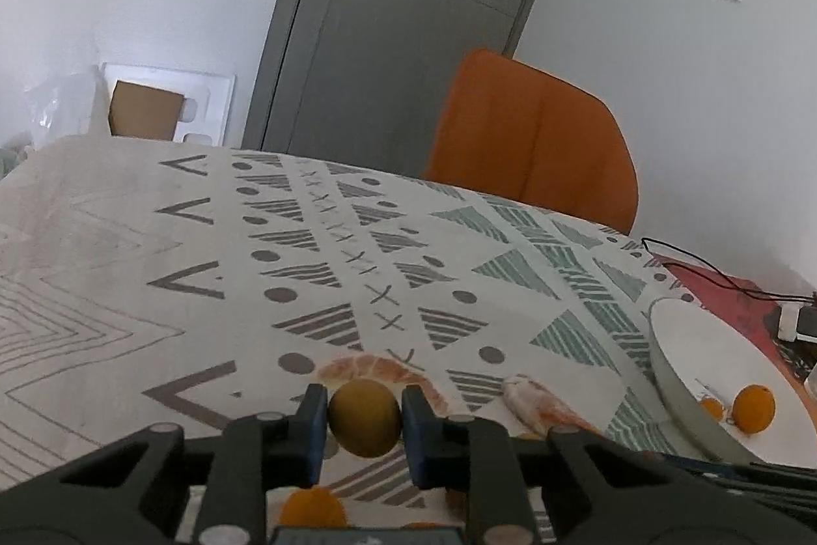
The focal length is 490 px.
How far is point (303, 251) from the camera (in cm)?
32.5
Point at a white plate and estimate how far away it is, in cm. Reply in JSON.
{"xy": [699, 357], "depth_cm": 36.1}
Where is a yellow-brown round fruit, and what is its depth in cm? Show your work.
Location: (363, 409)
Endpoints: (364, 379), (364, 457)
Span in pixels = 457 - 379 = 78 px
Actual span ≈ 2.3 cm
Depth = focal length * actual span / span in pixels = 490 * 2.3 / 78 = 14.4 cm
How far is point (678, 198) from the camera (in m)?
0.999
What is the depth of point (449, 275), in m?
0.355
